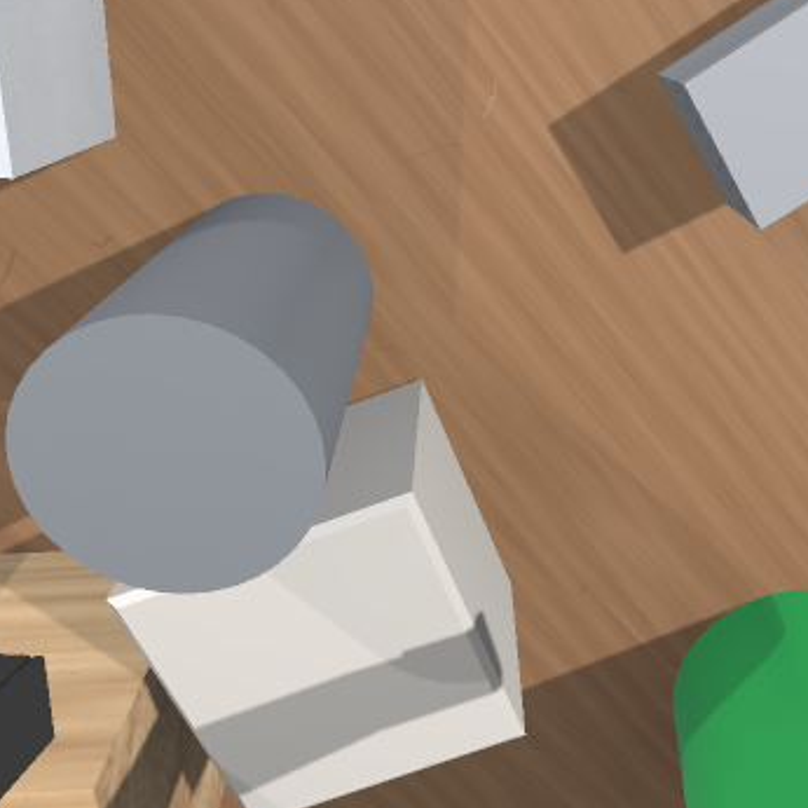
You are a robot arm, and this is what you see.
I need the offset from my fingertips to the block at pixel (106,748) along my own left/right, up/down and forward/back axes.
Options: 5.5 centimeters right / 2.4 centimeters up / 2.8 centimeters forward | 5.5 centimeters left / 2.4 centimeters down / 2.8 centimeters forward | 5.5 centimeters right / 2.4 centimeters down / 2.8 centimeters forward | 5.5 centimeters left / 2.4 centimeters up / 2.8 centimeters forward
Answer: 5.5 centimeters left / 2.4 centimeters down / 2.8 centimeters forward
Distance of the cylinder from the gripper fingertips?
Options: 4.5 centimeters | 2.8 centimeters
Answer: 4.5 centimeters
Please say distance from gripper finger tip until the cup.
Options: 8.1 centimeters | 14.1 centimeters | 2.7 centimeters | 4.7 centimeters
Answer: 8.1 centimeters
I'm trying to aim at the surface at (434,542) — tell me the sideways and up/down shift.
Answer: 0.7 centimeters left / 0.4 centimeters up
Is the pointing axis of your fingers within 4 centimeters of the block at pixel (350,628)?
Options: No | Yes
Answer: Yes
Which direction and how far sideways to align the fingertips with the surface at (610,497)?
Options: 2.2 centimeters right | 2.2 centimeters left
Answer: 2.2 centimeters right
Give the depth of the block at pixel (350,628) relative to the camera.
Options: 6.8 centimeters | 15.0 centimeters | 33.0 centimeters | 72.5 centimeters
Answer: 15.0 centimeters
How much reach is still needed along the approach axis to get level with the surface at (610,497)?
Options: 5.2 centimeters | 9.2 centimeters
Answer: 9.2 centimeters
